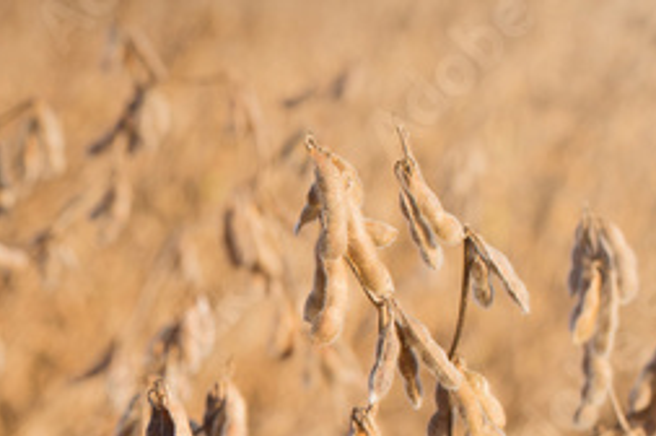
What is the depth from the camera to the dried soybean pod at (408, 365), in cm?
130.0
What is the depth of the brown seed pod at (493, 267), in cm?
129.6
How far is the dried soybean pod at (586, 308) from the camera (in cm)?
133.9
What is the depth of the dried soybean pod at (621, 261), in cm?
133.7
